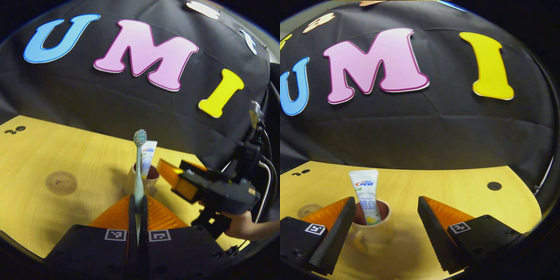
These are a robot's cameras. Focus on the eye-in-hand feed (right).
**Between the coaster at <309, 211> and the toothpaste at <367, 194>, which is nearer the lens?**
the toothpaste

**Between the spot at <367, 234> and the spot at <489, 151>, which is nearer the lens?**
the spot at <367, 234>

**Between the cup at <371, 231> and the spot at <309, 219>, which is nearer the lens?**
the spot at <309, 219>

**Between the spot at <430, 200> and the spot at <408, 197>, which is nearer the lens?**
the spot at <430, 200>

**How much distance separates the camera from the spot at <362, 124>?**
about 408 millimetres

